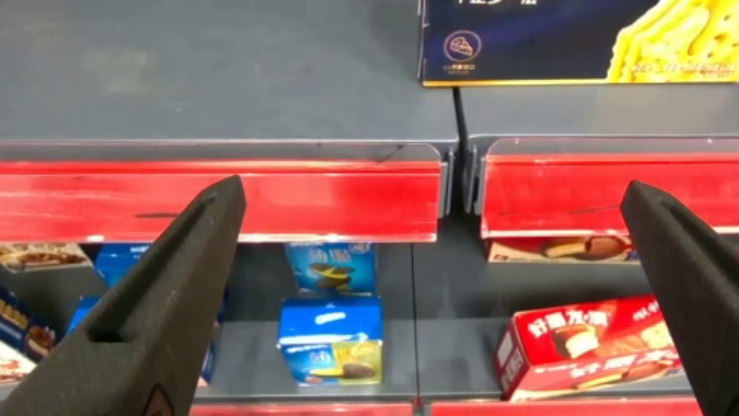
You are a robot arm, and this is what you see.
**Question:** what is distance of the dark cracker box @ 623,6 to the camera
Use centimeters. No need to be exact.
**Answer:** 20 cm

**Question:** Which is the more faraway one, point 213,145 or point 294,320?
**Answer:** point 294,320

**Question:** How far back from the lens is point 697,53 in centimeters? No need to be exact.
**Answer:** 21 cm

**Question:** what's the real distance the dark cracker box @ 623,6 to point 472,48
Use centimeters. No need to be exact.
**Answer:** 6 cm

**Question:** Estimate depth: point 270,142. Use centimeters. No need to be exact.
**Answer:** 22 cm

